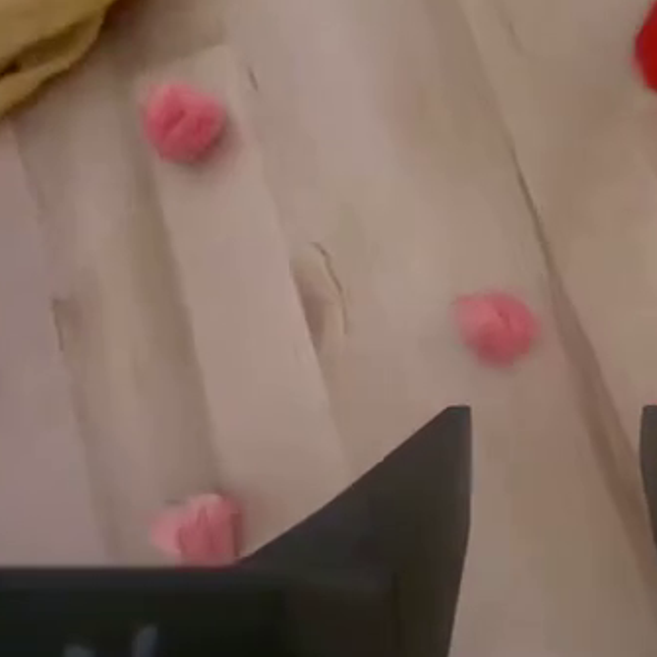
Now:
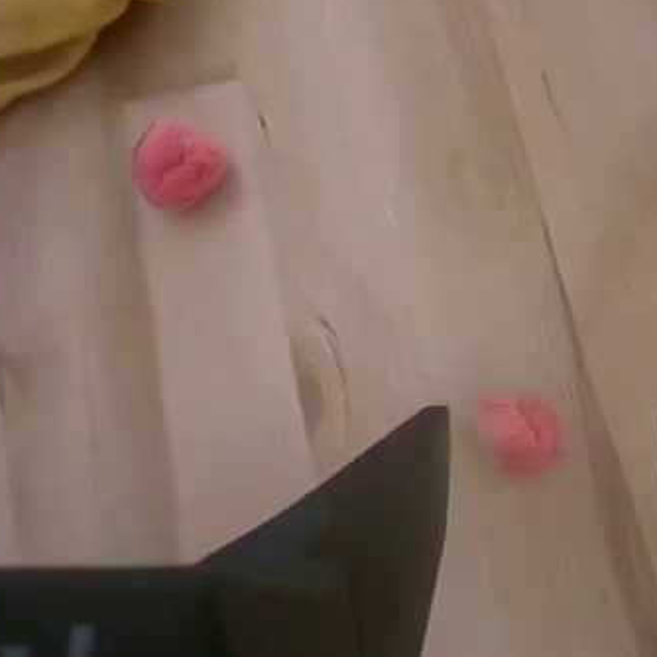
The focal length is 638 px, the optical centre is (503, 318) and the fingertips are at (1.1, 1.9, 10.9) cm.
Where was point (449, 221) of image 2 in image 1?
[422, 148]
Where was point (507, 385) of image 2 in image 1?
[483, 285]
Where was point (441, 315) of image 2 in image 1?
[421, 231]
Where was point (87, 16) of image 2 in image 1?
out of view
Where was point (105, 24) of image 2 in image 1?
[108, 5]
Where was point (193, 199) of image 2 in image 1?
[198, 153]
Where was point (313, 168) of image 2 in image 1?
[299, 114]
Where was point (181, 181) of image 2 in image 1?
[185, 137]
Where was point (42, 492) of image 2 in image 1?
[101, 420]
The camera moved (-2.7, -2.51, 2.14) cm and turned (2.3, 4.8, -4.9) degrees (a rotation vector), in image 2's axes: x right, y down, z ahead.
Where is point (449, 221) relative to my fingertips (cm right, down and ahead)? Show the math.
Match in image 1: (422, 148)
Lens distortion: small
With the camera's turn undone = (422, 148) rotated by (-2.3, -4.8, 4.9) degrees = (382, 165)
Disparity in x = 382 - 449 = -67 px
Pixels from centre = 382 - 503 = -121 px
Depth = (focal length * move right - pixels from centre * move ahead) / disparity = (638 * (-2.7) - (-121) * 2.14) / (-67) = (-1722.6 - (-258.94)) / (-67) = -1463.66 / (-67) = 21.8 cm
Right of the camera = (x - centre x) * depth / focal length = (449 - 503) * 21.8 / 638 = -1.8 cm
Down from the camera = (y - centre y) * depth / focal length = (221 - 318) * 21.8 / 638 = -3.3 cm
From the fingertips = (right, down, depth) - fingertips = (-1.8, -3.3, 21.8) - (1.1, 1.9, 10.9) = (-2.9, -5.2, 10.9) cm
Between the fingers? no
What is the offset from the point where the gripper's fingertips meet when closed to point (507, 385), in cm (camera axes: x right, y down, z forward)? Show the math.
Match in image 1: (483, 285)
Lens distortion: small
With the camera's turn undone = (483, 285) rotated by (-2.3, -4.8, 4.9) degrees = (431, 307)
Disparity in y = 307 - 385 = -78 px
Pixels from centre = 307 - 318 = -11 px
Depth = (focal length * move down - pixels from centre * move ahead) / disparity = (638 * (-2.51) - (-11) * 2.14) / (-78) = (-1601.38 - (-23.54)) / (-78) = -1577.84 / (-78) = 20.2 cm
Right of the camera = (x - centre x) * depth / focal length = (507 - 503) * 20.2 / 638 = 0.1 cm
Down from the camera = (y - centre y) * depth / focal length = (385 - 318) * 20.2 / 638 = 2.1 cm
From the fingertips = (right, down, depth) - fingertips = (0.1, 2.1, 20.2) - (1.1, 1.9, 10.9) = (-1.0, 0.2, 9.3) cm
Between the fingers? no
